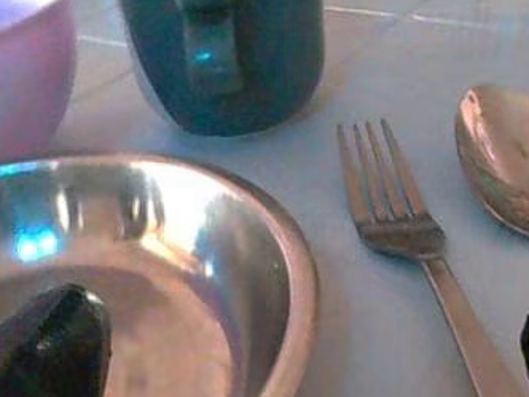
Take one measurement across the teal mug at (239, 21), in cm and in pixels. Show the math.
True size ≈ 7.1 cm
Edge pixels: (126, 21), (321, 21)
Apparent size = 321 - 126 = 195 px
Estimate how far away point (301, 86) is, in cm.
24.6
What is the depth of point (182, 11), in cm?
20.1
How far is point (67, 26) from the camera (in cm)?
21.8
